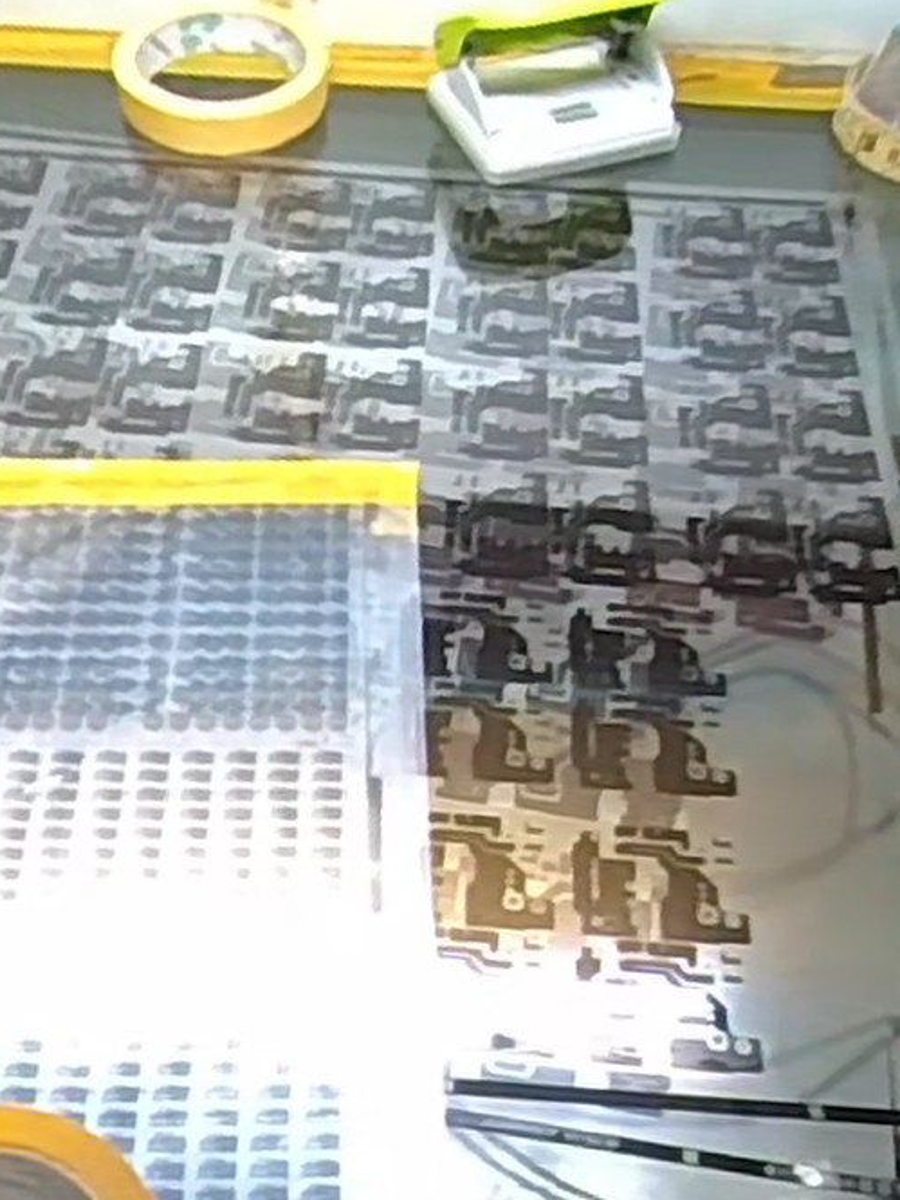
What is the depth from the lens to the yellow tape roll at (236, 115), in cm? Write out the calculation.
Edges: (111, 71), (330, 71)
True size across the line of sight ~ 10.2 cm
Size in the image = 330 - 111 = 219 px
Focal length ~ 1380 px
Depth = focal length * true size / size in the image = 1380 * 10.2 / 219 = 64.3 cm
